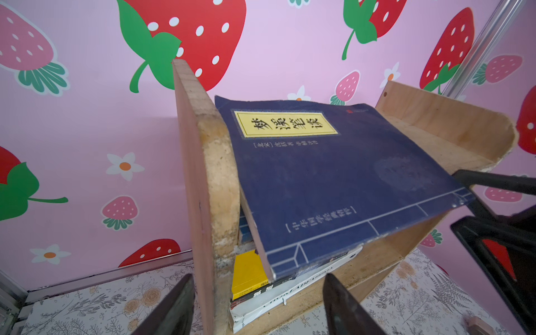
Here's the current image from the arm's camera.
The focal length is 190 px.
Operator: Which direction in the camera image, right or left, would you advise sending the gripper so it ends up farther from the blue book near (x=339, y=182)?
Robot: left
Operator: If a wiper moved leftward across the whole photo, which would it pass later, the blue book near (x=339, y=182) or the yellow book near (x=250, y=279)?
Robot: the yellow book
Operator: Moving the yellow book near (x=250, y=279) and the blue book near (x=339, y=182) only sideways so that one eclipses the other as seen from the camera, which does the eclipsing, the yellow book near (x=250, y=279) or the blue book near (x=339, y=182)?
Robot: the blue book
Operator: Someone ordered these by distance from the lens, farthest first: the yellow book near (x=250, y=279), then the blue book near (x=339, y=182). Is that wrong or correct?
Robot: correct
